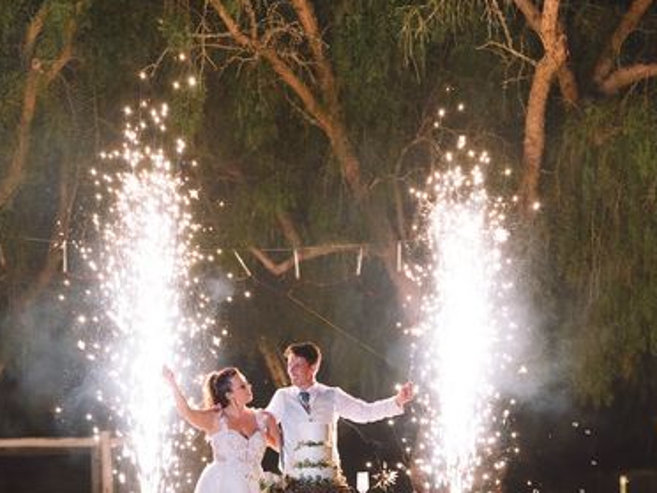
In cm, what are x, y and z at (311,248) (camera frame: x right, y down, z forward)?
(-15, 2, 2075)

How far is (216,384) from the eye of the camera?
14555 millimetres

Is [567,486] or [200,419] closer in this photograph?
[200,419]

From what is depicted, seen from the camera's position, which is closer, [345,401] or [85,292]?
[345,401]

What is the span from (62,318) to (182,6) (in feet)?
12.9

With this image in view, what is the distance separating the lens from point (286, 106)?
68.5 ft

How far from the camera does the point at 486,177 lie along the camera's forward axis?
20.2 meters

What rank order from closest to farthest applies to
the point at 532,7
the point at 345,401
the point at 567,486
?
the point at 345,401 < the point at 532,7 < the point at 567,486

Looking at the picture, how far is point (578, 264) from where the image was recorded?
2017 centimetres

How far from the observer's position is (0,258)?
859 inches

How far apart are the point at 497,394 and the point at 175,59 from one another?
4.24 meters

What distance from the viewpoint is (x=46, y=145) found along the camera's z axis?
21117 mm

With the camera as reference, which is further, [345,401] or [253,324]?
[253,324]

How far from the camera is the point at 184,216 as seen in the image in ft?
67.1

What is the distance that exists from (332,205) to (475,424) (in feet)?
8.09

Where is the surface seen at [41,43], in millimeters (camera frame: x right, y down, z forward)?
(-2588, -1831, 20494)

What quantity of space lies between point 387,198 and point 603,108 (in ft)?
7.17

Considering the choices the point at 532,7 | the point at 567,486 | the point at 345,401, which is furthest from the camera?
the point at 567,486

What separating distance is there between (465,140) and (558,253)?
130 centimetres

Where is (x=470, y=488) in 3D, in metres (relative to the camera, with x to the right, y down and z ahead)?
(1.34, 2.28, 21.52)

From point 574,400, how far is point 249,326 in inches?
128

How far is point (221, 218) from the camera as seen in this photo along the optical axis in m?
20.9

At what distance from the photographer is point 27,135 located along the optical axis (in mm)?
20866
